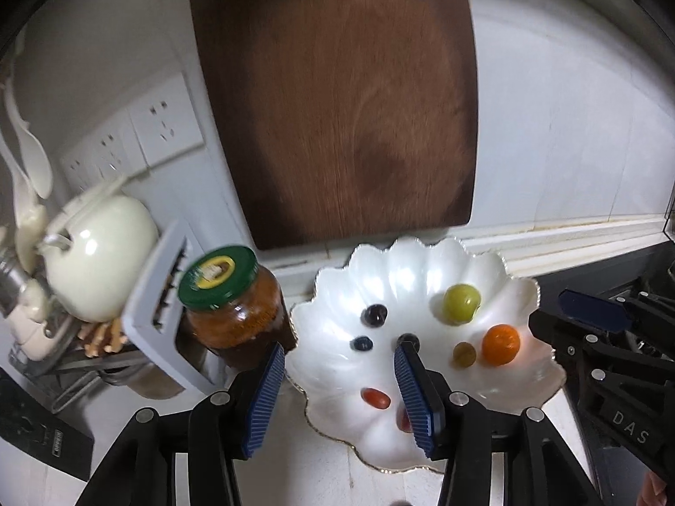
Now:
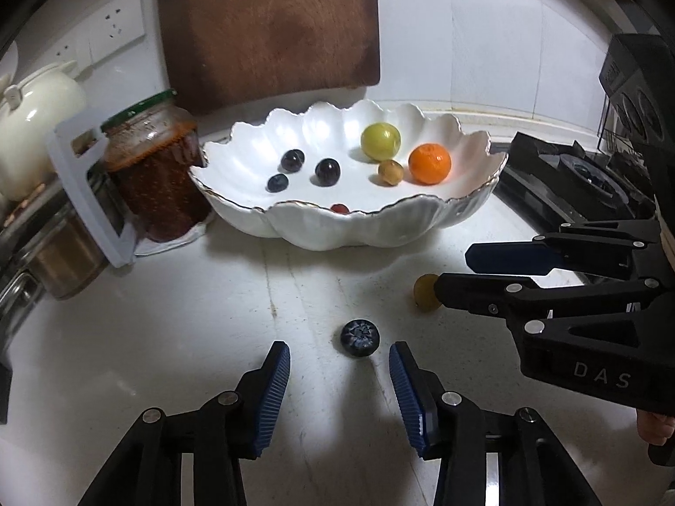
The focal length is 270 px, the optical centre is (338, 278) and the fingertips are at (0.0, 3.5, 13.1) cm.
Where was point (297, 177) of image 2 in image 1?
[379, 335]
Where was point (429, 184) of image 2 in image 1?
[499, 364]
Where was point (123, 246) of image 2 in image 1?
[204, 382]
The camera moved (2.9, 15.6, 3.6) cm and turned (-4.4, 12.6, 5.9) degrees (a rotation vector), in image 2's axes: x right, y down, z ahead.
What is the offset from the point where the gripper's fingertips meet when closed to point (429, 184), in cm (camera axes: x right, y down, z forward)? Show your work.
In image 1: (499, 364)
Lens distortion: too large to triangulate
Depth by eye ~ 25.2 cm
Right of the camera ~ 9.3 cm
Down from the camera ~ -9.7 cm
From the fingertips = (right, down, depth) - fingertips = (9.3, -9.7, 25.2) - (0.0, 3.5, 13.1) = (9.3, -13.2, 12.1) cm
Would closing now pinch that exact spot? no
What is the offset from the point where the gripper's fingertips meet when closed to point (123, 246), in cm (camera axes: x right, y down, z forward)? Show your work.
In image 1: (204, 382)
Lens distortion: too large to triangulate
Depth by eye ~ 20.5 cm
Right of the camera ~ -21.5 cm
Down from the camera ~ -3.2 cm
From the fingertips = (right, down, depth) - fingertips = (-21.5, -3.2, 20.5) - (0.0, 3.5, 13.1) = (-21.5, -6.7, 7.4) cm
Would closing now pinch that exact spot? no
